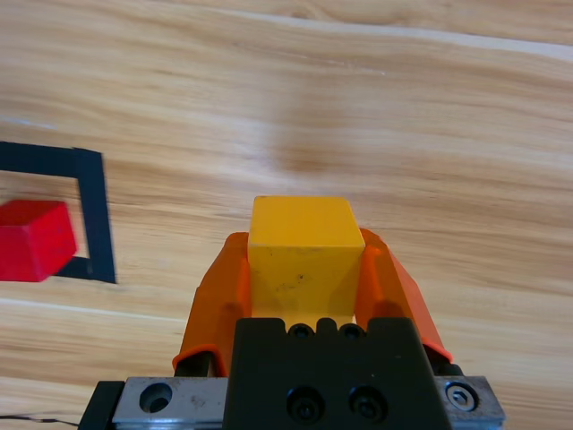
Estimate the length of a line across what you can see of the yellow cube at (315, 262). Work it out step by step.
Actual span ≈ 3.9 cm
Opposite edges: (249, 262), (360, 262)
Span in pixels = 360 - 249 = 111 px
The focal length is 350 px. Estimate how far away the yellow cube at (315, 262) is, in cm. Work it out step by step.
Depth = focal length × actual span / span in pixels = 350 × 3.9 / 111 = 12.3 cm
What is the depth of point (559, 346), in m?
0.273
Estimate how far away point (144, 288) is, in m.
0.267
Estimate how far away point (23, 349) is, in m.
0.301
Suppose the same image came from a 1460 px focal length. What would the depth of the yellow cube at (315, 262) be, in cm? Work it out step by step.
Depth = focal length × actual span / span in pixels = 1460 × 3.9 / 111 = 51.3 cm
